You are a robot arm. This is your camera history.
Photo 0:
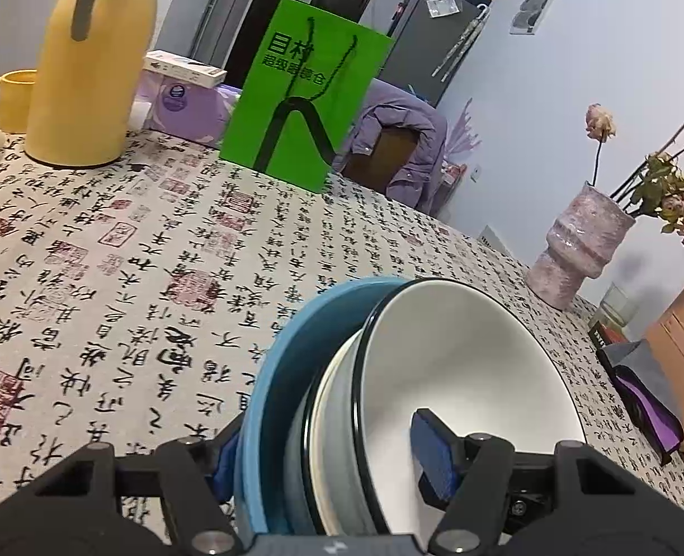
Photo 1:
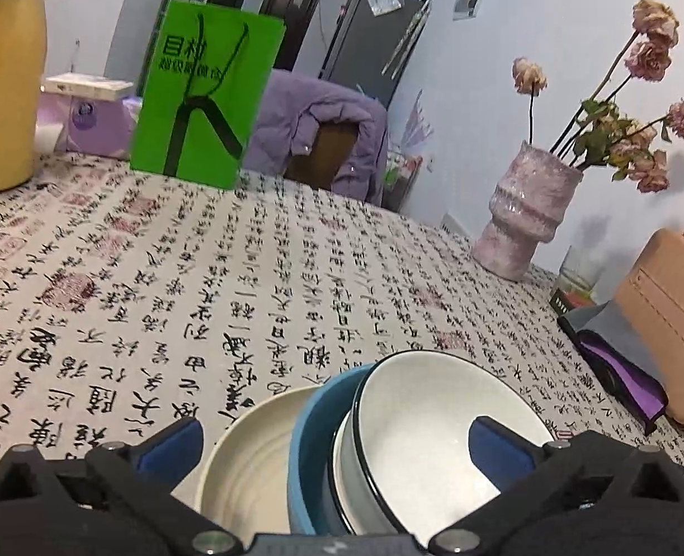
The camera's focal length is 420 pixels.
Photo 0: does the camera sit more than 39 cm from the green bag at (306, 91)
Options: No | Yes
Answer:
Yes
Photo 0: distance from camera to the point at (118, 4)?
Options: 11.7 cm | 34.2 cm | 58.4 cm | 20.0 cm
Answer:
34.2 cm
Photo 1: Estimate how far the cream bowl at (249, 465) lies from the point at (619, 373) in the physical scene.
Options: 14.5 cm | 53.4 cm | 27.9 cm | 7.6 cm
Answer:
53.4 cm
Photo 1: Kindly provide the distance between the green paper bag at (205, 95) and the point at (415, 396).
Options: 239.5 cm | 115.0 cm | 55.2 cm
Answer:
55.2 cm
